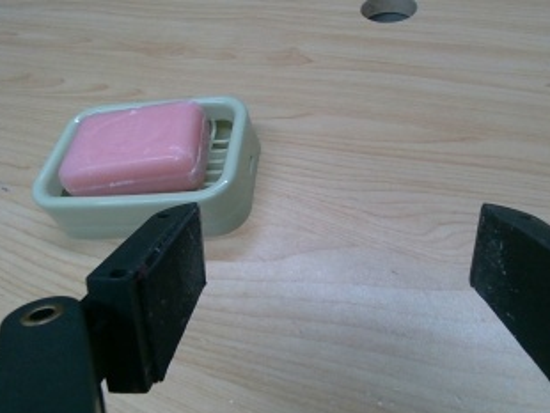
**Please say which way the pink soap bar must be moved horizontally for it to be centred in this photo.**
right

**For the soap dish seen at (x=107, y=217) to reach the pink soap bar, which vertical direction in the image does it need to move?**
up

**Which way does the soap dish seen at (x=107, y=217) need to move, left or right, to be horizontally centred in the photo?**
right

